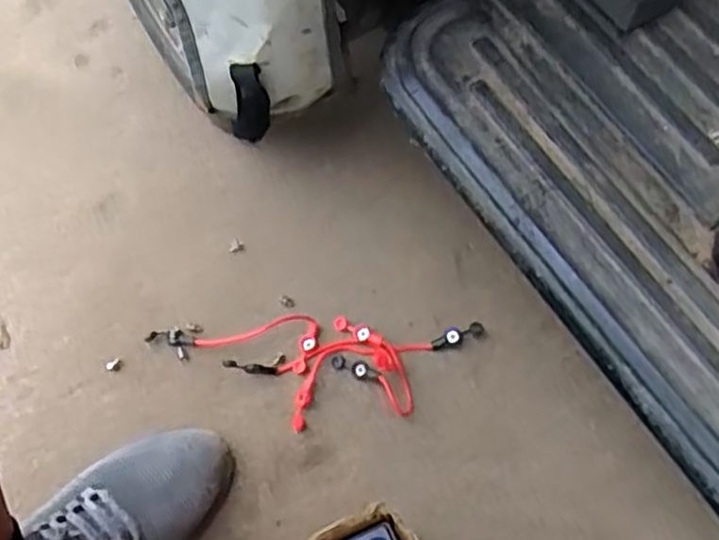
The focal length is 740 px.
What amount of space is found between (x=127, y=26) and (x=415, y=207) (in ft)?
1.436

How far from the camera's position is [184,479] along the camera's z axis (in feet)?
2.129

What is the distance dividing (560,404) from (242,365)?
11.93 inches

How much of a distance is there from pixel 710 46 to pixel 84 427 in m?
0.637

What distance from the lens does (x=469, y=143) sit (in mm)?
544

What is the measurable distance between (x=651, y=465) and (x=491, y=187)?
0.318 meters

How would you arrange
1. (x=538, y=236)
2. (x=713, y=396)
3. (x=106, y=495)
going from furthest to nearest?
(x=106, y=495)
(x=538, y=236)
(x=713, y=396)

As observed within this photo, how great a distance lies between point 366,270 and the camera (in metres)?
0.766

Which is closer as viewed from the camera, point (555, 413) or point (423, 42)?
point (423, 42)

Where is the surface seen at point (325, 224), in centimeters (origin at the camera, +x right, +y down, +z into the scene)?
(-3.7, -4.9, 79.8)

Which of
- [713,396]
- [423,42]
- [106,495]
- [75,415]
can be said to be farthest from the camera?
[75,415]

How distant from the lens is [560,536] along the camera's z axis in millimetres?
652

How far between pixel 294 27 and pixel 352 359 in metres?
0.324

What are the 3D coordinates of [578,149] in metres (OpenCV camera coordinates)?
(0.157, -0.086, 0.531)

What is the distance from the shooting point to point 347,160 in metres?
0.812

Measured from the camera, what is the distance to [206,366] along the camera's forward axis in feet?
2.386

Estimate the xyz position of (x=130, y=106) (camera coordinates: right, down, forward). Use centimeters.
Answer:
(-27.1, -19.4, 87.4)

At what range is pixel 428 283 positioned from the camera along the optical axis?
2.462 feet

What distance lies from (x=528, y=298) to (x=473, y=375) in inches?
3.84

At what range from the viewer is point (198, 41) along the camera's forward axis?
0.566 m

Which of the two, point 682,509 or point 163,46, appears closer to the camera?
point 682,509

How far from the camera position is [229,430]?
706mm
